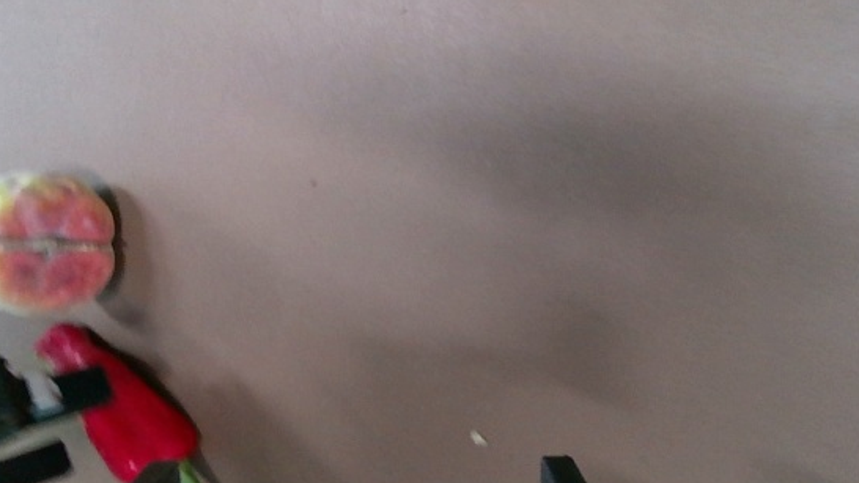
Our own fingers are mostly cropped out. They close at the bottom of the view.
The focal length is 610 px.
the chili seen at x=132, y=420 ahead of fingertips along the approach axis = 14.9 centimeters
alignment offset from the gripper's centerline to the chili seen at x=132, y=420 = 12.8 centimeters left, 4.8 centimeters down
